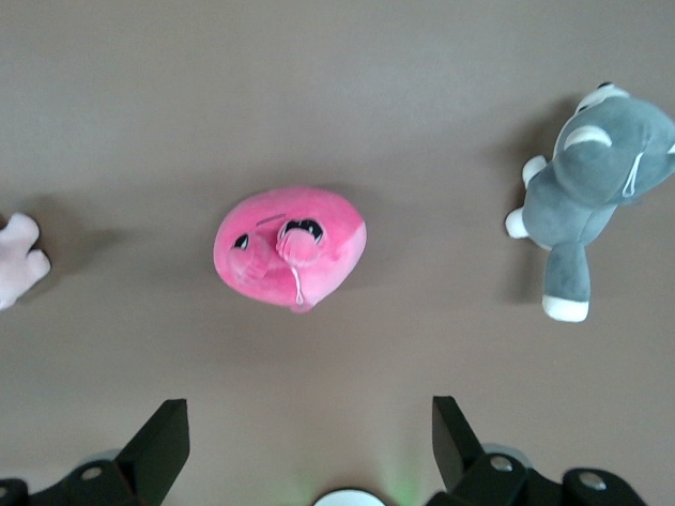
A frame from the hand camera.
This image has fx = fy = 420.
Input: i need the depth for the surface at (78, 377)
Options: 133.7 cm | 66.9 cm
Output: 66.9 cm
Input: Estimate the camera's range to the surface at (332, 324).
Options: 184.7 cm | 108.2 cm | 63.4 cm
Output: 63.4 cm
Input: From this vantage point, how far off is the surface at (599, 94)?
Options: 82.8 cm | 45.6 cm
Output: 45.6 cm
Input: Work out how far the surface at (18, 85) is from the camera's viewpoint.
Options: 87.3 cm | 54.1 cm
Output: 54.1 cm
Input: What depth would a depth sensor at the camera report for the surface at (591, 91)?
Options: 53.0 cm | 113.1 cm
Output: 53.0 cm
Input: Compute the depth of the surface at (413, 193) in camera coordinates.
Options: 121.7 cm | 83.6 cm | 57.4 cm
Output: 57.4 cm
